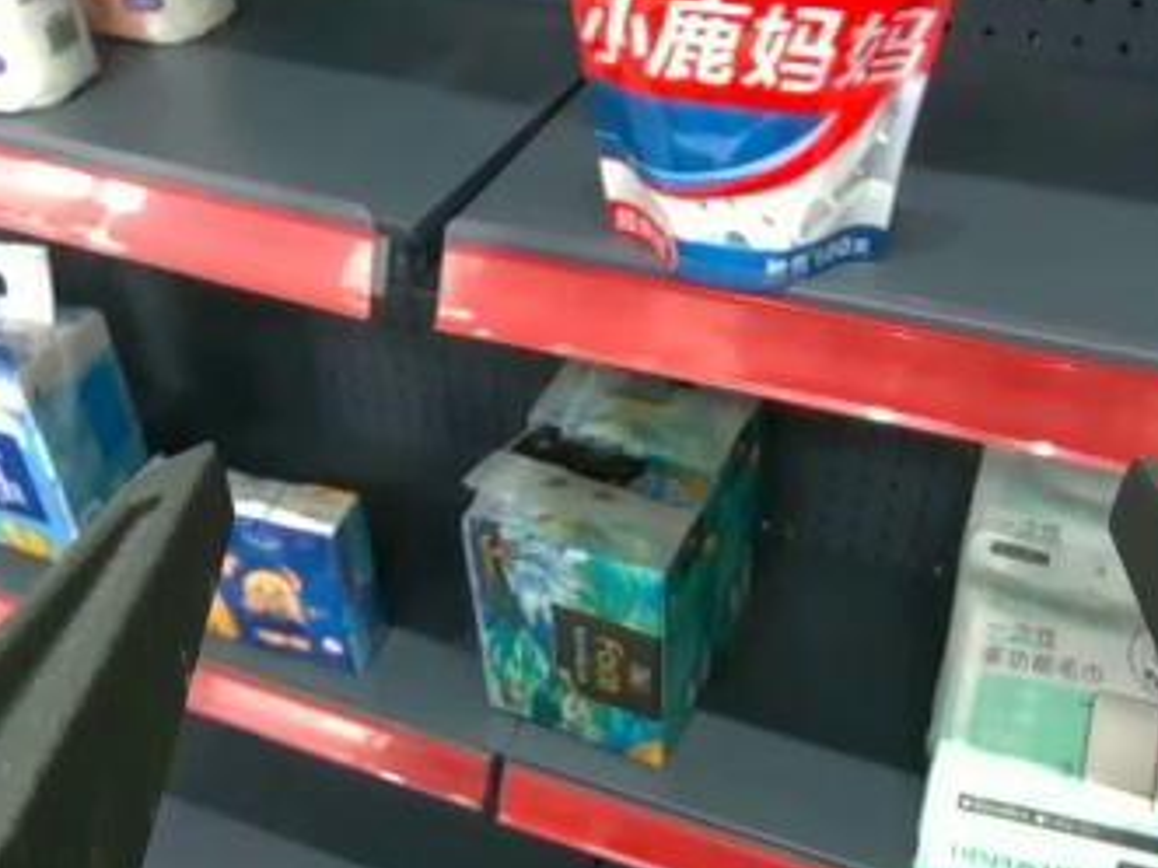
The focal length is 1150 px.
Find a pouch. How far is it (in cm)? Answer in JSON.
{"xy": [753, 71], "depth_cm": 42.9}
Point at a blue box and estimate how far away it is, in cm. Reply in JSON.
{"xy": [1, 421], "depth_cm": 78.7}
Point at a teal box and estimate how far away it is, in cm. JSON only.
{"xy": [603, 561], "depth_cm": 65.6}
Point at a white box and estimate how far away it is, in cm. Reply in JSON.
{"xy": [1082, 736], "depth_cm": 69.8}
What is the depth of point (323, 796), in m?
1.126
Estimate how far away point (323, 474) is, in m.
0.927
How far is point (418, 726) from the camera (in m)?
0.783
